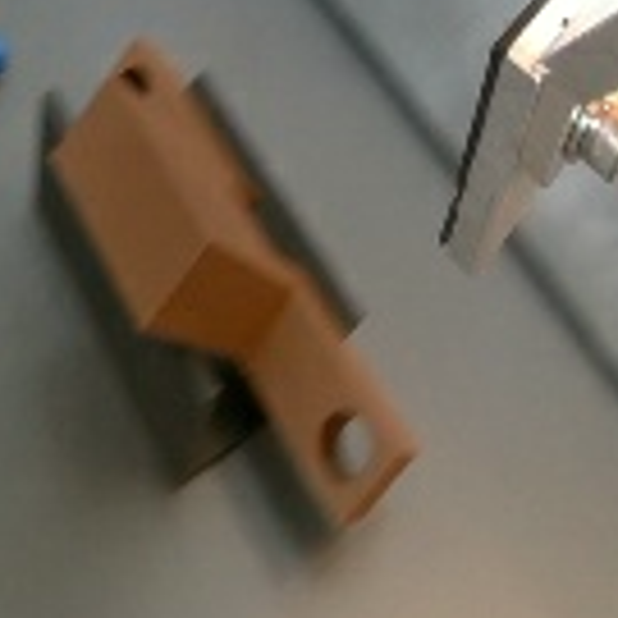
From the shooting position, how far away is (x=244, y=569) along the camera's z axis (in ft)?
0.884

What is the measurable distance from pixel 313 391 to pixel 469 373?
11.8 centimetres

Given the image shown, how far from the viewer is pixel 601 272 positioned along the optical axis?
0.397 m

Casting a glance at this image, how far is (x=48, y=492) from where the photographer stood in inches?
10.05

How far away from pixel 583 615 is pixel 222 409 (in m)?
0.165

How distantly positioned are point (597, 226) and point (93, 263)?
273mm

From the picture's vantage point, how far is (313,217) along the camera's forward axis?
37.1cm

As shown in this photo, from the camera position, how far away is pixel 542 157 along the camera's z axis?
11.4 centimetres

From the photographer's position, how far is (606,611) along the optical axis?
32.0 centimetres

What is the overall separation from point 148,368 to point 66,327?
0.047m

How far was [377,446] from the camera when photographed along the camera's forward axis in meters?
0.258

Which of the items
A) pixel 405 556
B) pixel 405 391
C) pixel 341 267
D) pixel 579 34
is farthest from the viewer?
pixel 341 267

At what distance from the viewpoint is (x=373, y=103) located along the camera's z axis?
43.7cm

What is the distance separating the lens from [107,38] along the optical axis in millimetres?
380

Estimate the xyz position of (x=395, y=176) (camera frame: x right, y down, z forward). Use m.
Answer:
(0.050, -0.057, 0.411)

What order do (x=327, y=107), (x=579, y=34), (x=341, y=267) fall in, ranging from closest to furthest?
(x=579, y=34)
(x=341, y=267)
(x=327, y=107)

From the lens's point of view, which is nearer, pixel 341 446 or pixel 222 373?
pixel 222 373

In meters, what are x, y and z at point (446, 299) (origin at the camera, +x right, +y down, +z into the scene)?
(0.070, -0.004, 0.376)

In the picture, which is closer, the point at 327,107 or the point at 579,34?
the point at 579,34

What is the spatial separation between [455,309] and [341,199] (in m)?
0.073

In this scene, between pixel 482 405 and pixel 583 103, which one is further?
pixel 482 405

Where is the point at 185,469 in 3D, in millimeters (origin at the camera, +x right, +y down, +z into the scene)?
(-45, 43, 265)

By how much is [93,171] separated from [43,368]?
0.079 m
